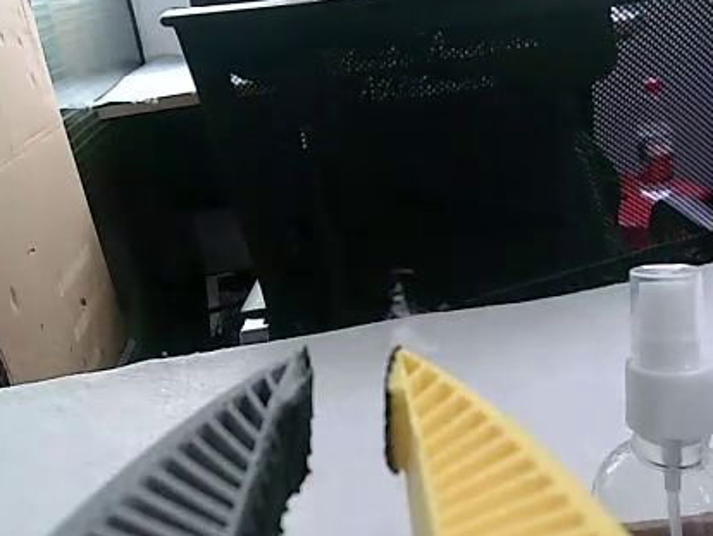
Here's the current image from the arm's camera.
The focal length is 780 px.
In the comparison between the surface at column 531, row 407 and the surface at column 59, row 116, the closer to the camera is the surface at column 531, row 407.
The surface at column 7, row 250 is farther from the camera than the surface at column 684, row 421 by 33 in.
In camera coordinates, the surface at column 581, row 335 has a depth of 17 in.
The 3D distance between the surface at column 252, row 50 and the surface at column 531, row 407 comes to 12 in.
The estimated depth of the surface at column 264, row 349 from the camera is 20 in.
